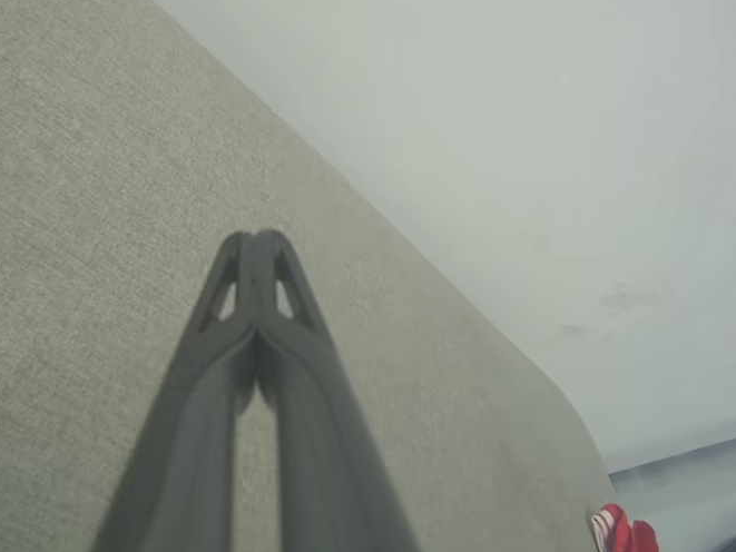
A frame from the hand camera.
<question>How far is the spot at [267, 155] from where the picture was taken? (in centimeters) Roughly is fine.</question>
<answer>38 cm</answer>
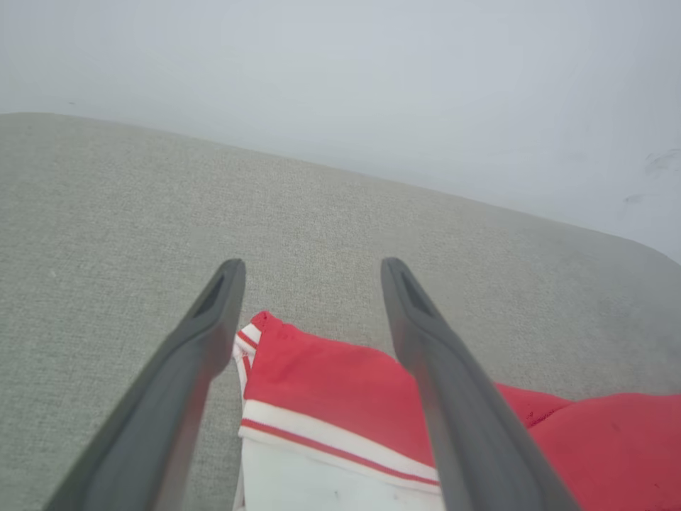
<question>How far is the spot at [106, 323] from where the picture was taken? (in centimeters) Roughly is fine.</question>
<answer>21 cm</answer>
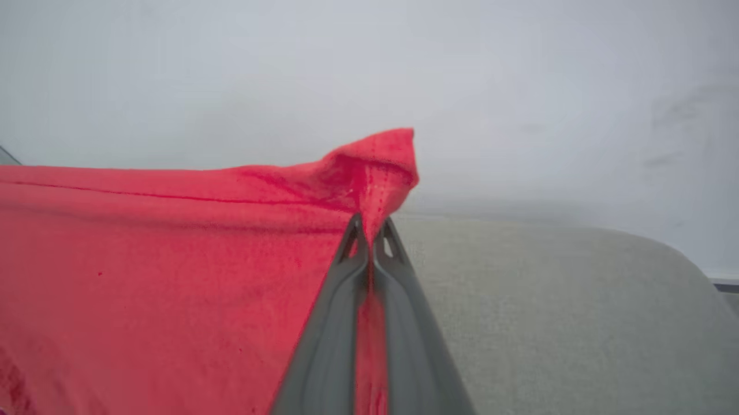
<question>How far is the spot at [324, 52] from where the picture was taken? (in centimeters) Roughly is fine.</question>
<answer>39 cm</answer>
